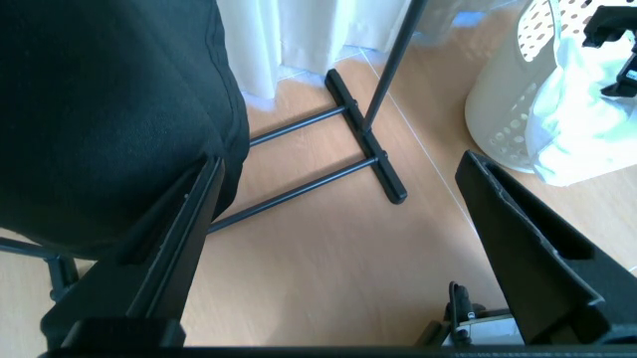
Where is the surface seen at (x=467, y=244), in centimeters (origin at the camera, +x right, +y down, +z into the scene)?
(36.2, 14.9, 76.9)

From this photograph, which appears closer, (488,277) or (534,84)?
(534,84)

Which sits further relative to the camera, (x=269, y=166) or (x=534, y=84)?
(x=269, y=166)

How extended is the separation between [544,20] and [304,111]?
21.74 inches

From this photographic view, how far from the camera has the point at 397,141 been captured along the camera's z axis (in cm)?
86.4

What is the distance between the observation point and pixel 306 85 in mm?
920

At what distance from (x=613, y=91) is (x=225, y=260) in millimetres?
780

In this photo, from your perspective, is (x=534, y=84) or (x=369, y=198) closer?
(x=534, y=84)

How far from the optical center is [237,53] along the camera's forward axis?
0.716 metres

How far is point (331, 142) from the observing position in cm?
85.3

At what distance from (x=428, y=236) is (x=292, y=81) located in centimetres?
55.0

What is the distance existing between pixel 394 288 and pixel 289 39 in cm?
63.6

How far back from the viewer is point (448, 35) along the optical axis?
3.343ft

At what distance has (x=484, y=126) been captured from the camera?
0.800 m

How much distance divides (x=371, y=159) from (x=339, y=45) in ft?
1.028

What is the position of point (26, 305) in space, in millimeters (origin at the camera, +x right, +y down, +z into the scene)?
(-613, 265, 692)

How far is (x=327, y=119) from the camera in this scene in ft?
2.875

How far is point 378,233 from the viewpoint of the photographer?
77.0 cm

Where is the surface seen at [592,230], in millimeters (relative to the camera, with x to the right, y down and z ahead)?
(688, 121, 797)

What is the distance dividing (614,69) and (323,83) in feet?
2.032

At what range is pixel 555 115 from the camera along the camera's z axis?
1.735ft
